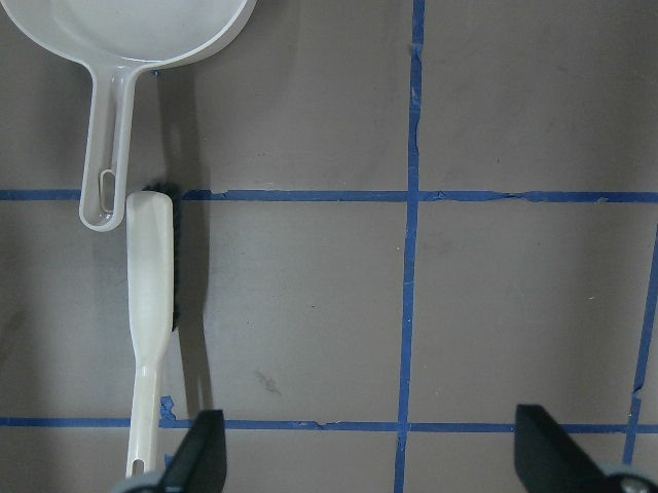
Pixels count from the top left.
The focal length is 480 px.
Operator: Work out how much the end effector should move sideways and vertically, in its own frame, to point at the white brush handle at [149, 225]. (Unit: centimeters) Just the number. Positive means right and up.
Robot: -16.6, 4.8
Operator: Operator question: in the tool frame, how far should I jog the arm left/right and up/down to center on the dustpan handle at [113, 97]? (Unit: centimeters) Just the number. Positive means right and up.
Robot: -18.4, 15.1
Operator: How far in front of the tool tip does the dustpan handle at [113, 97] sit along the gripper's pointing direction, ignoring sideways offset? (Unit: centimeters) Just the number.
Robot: 23.4
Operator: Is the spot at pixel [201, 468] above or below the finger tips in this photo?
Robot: below
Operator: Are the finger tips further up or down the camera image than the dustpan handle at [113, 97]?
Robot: down
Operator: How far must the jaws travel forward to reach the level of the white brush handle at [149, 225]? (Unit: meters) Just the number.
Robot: 0.251
